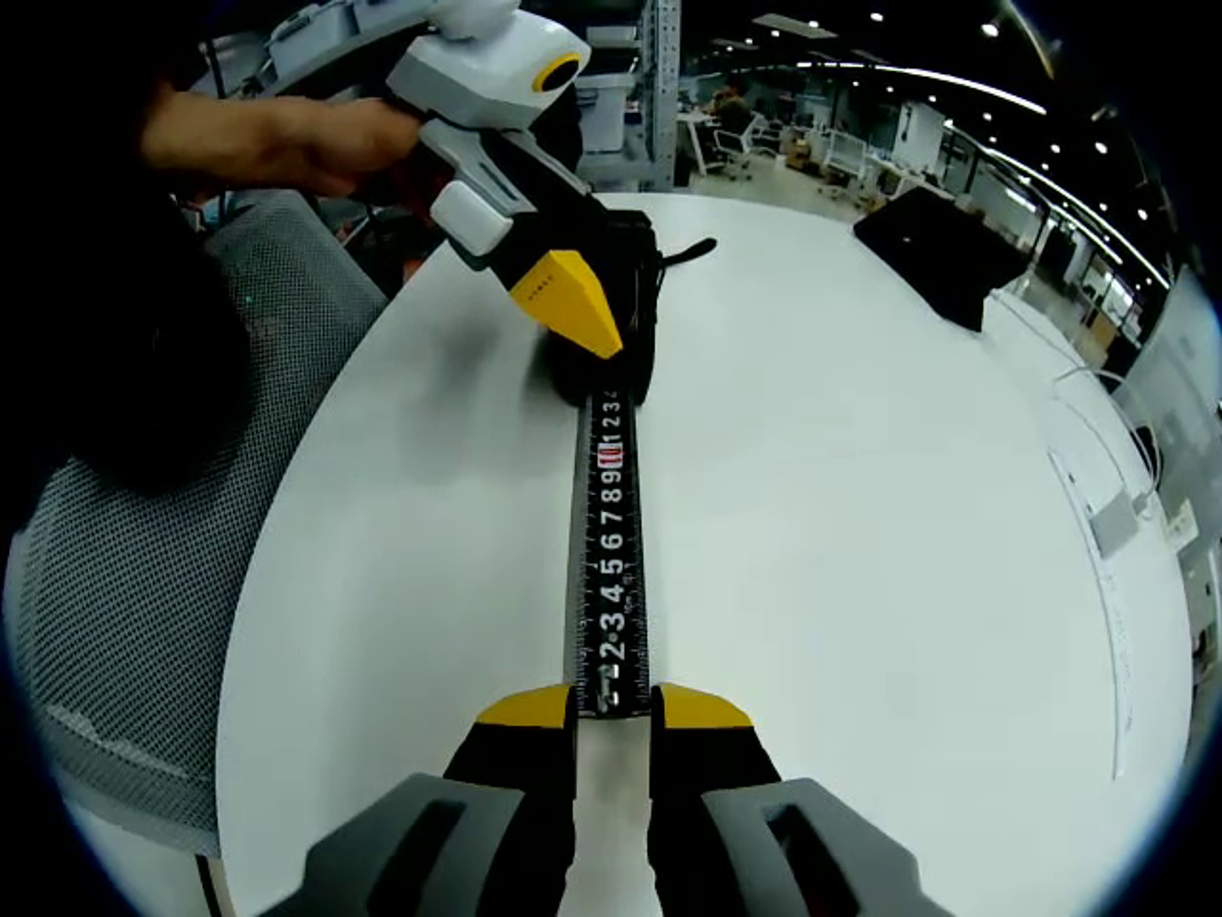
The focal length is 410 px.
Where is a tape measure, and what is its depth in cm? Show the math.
Pixel: (608, 574)
Endpoints: (571, 553), (642, 550)
Span in pixels = √((642 − 571)² + (553 − 550)²) = 71 px
Physical span ≈ 2.4 cm
Distance from the camera = focal length × physical span ÷ span in pixels = 410 × 2.4 ÷ 71 = 13.9 cm
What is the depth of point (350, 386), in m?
0.226
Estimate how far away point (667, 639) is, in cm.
14.1
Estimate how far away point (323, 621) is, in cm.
13.9
